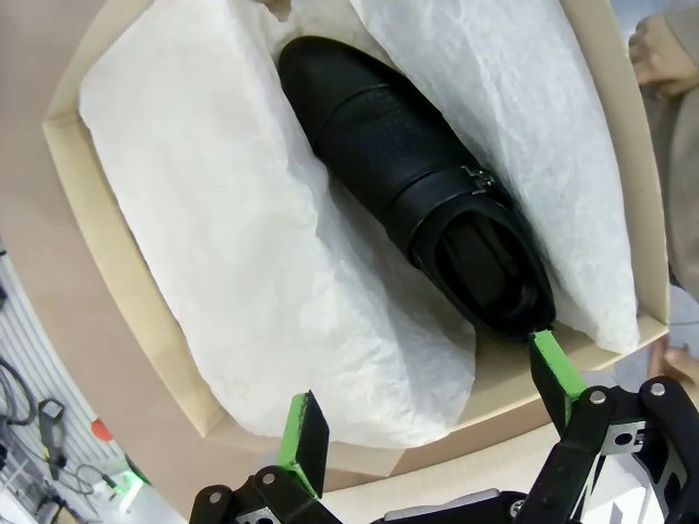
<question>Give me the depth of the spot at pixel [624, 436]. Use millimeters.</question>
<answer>90 mm</answer>
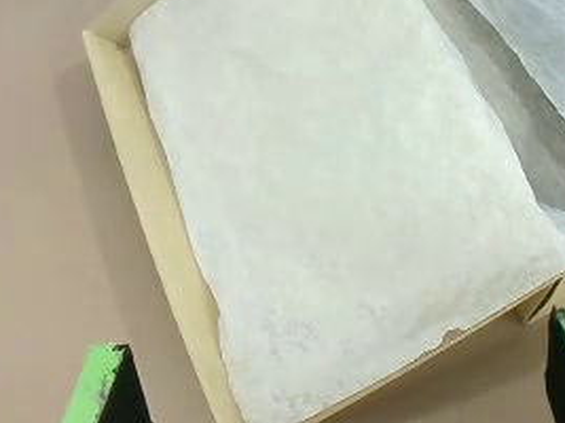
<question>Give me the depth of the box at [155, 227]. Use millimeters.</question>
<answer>495 mm</answer>
